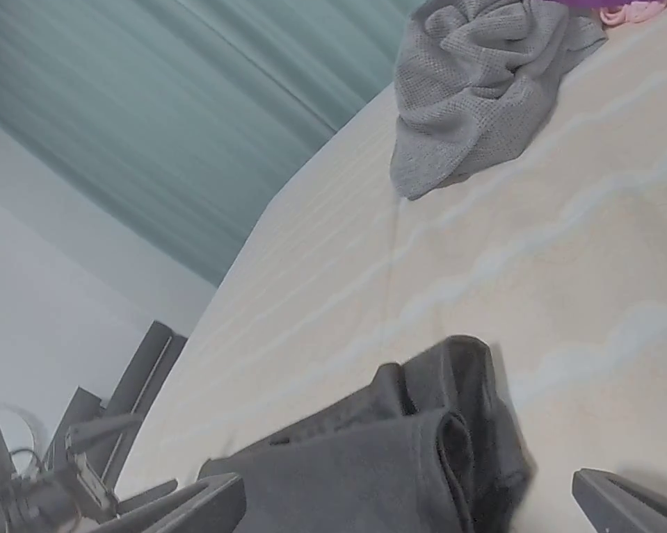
Which is closer: the spot at pixel x=142, y=239, the spot at pixel x=80, y=363?
the spot at pixel x=80, y=363
What's the camera's distance to the spot at pixel x=165, y=247?
2.59 metres
Need depth of the spot at pixel x=69, y=257 from the camera.
2.21 metres
Checking: how far is the spot at pixel x=145, y=319 from the spot at pixel x=142, y=239?
0.59 metres
What's the depth of the spot at pixel x=145, y=319 in this frame?
2.43 metres
How far does the camera sit from the spot at pixel x=264, y=276?
0.67 metres
